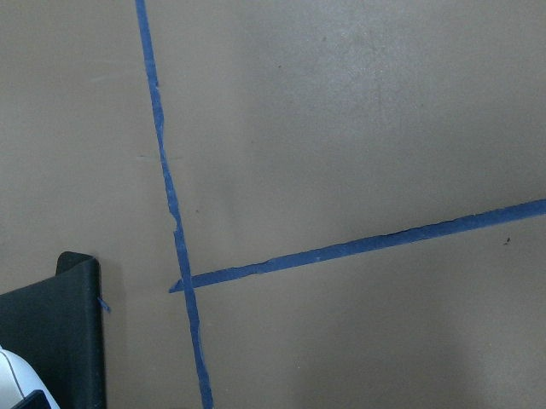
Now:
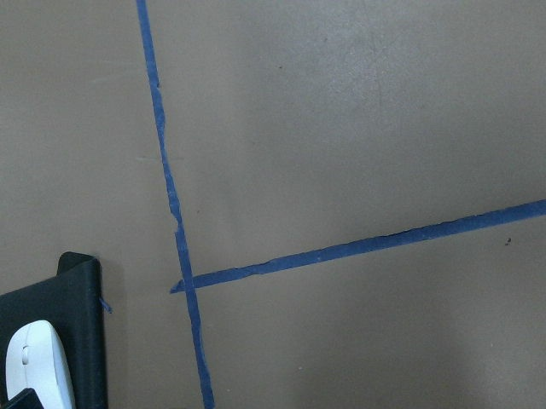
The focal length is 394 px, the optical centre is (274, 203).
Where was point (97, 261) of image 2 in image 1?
[96, 260]
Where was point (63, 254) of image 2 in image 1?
[62, 254]
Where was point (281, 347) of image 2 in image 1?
[280, 346]
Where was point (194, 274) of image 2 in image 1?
[192, 274]
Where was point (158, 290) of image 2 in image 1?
[157, 290]
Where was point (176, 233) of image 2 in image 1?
[174, 233]
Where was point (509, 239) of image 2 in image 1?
[508, 239]
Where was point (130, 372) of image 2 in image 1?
[130, 372]
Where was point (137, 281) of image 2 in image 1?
[136, 281]
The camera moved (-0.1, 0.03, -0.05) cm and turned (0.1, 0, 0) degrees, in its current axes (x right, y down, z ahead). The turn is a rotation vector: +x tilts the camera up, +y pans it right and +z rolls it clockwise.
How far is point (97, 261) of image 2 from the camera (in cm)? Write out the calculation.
In image 1: (96, 260)
Lens distortion: small
Without the rotation = (96, 260) rotated by (-0.1, 0, 0) degrees = (96, 261)
Disparity in x = 96 - 97 = -1 px, too small to triangulate
Depth by eye: about 35.7 cm
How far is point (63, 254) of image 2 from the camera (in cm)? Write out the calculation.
In image 1: (62, 254)
Lens distortion: small
Without the rotation = (62, 254) rotated by (-0.1, 0, 0) degrees = (62, 255)
Disparity in x = 62 - 63 = -1 px, too small to triangulate
Depth by eye: about 37.5 cm
